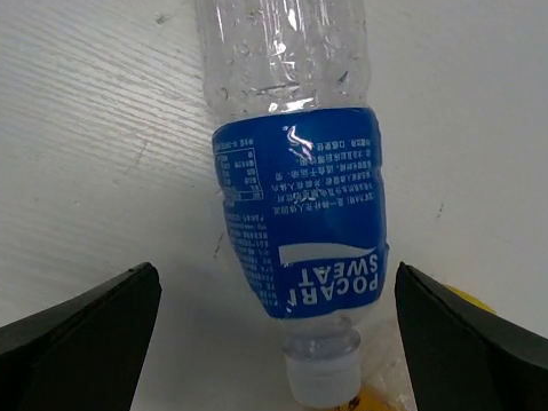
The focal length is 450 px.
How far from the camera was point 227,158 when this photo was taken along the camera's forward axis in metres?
0.15

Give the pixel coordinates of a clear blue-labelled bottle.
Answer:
[295,172]

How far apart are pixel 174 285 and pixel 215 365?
43 millimetres

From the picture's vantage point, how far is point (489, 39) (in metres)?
0.22

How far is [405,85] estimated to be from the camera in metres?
0.21

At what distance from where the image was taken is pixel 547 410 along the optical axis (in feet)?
0.19

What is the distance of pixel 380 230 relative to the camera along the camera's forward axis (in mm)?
159

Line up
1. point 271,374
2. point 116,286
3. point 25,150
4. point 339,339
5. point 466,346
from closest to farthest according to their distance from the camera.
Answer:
point 466,346 → point 116,286 → point 339,339 → point 25,150 → point 271,374

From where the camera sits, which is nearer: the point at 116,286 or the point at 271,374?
the point at 116,286

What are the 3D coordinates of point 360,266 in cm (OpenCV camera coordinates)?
(3.0, 2.1, 15.1)

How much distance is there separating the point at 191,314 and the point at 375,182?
0.350 feet

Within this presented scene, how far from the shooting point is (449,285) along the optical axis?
224 millimetres

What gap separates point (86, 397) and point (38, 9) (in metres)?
0.16

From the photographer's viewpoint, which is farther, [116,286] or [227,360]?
[227,360]

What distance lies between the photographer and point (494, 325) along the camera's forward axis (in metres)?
0.09

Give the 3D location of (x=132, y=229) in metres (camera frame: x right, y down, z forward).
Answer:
(-0.063, 0.011, 0.201)

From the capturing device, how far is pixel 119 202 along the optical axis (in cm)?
20.0

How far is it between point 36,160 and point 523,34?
237 mm
